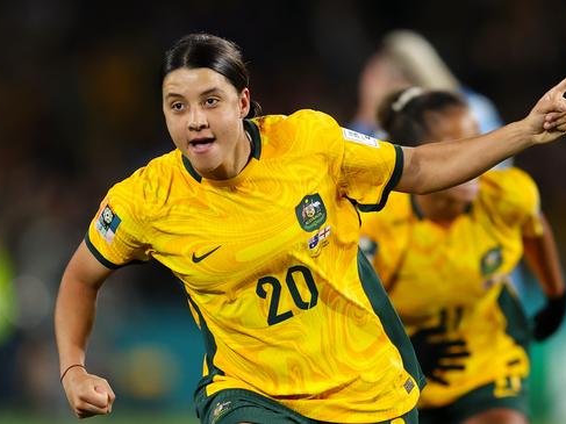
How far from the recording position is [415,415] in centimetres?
998

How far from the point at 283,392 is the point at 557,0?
2068cm

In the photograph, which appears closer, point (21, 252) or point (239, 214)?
point (239, 214)

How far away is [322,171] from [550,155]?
18.0m

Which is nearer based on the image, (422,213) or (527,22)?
(422,213)

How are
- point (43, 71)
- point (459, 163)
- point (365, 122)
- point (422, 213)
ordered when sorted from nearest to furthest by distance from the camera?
point (459, 163) → point (422, 213) → point (365, 122) → point (43, 71)

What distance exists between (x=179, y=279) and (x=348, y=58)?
2144 cm

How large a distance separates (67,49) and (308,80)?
3.64m

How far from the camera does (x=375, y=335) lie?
383 inches

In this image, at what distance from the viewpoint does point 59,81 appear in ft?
109

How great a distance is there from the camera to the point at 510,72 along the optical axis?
2926 centimetres

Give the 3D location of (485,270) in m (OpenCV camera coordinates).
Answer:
(0.84, 0.24, 11.94)

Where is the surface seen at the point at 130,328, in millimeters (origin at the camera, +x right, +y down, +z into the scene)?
(-1502, 1147, 28341)

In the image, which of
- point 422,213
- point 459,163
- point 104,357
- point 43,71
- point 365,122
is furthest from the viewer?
point 43,71

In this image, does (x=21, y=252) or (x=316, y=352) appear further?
(x=21, y=252)

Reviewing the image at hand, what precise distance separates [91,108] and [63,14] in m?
1.71

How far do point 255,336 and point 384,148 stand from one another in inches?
30.0

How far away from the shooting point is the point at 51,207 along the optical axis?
2927 centimetres

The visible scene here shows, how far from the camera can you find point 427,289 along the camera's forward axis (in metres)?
11.9

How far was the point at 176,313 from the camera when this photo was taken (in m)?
28.0

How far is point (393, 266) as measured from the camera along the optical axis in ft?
38.7

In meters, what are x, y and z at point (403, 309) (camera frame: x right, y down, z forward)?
(0.50, 0.41, 11.94)

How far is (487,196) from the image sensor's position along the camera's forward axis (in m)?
11.9
